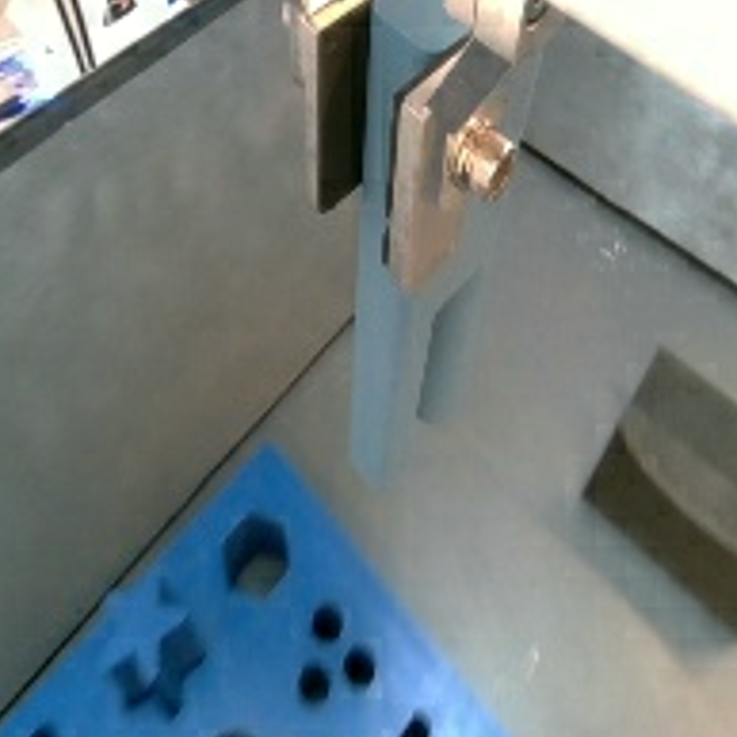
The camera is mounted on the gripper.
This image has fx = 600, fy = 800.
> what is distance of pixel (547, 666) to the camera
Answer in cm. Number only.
39.9
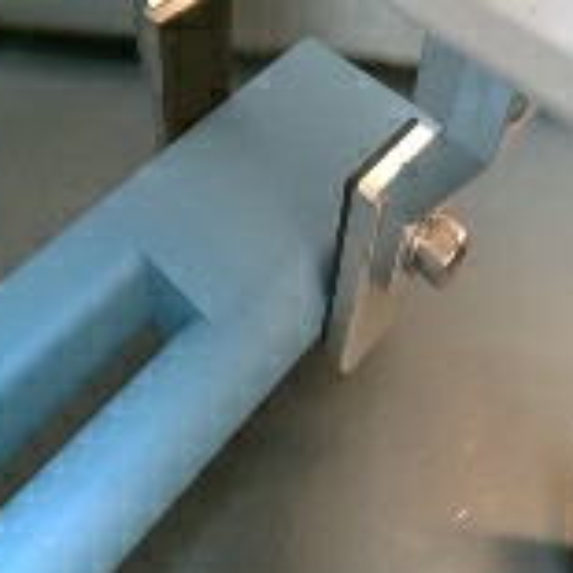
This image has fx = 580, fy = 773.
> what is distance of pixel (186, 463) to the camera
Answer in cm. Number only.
12.1
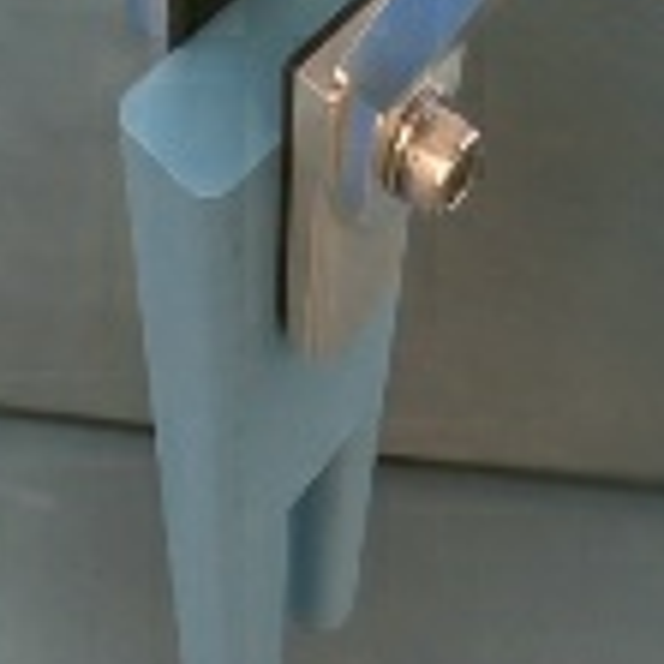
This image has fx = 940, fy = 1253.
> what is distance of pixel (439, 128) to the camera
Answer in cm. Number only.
12.1
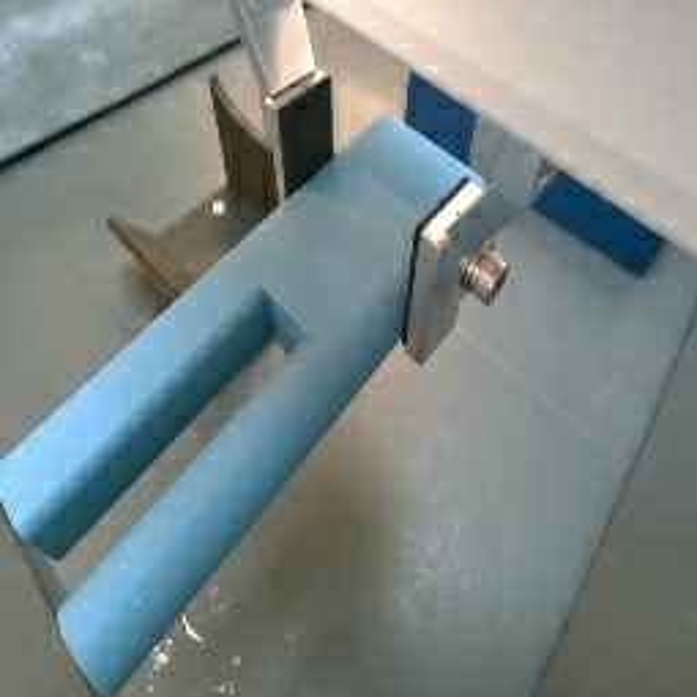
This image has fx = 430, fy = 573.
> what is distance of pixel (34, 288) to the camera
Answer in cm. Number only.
30.8
